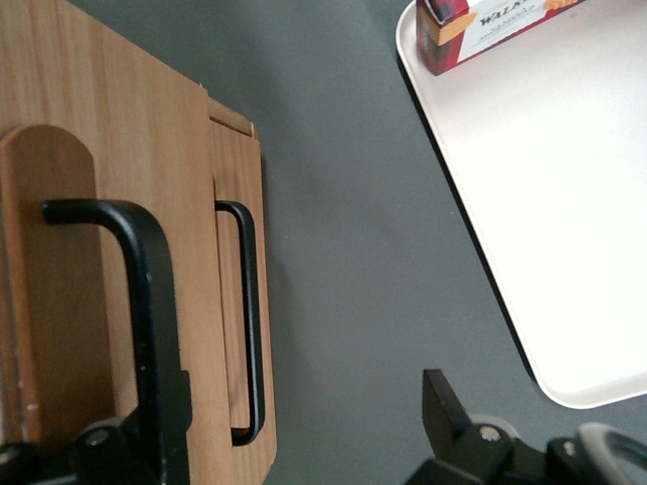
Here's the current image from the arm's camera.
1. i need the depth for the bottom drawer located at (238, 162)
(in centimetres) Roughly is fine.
Looks like 32 centimetres.
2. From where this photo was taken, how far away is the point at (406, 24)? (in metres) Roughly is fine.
Maybe 0.33 metres.
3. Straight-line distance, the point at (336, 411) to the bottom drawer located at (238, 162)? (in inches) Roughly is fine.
About 10 inches apart.
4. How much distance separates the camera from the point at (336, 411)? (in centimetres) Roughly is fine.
The point at (336, 411) sits about 39 centimetres away.
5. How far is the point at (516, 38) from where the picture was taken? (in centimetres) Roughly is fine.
Estimated at 32 centimetres.
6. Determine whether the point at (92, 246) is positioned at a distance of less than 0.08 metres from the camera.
no
